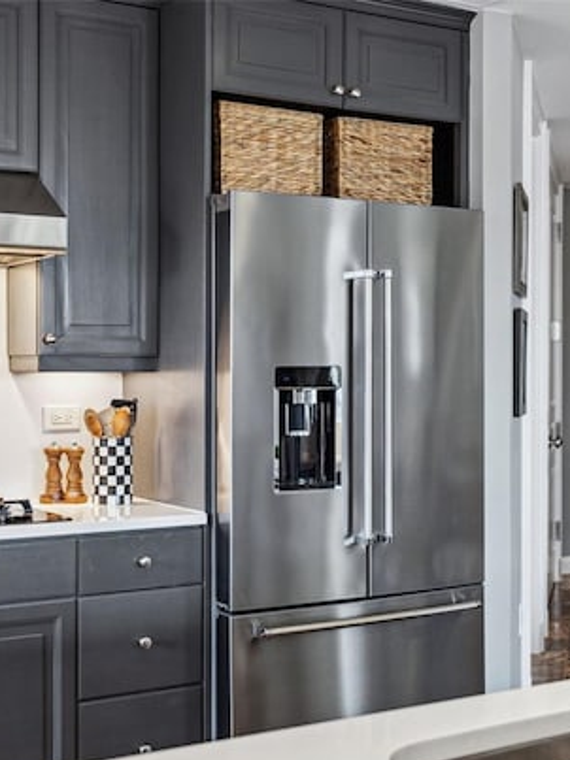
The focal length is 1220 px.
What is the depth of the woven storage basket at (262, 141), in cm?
358.2
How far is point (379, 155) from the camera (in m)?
3.803
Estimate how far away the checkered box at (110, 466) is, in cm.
375.4
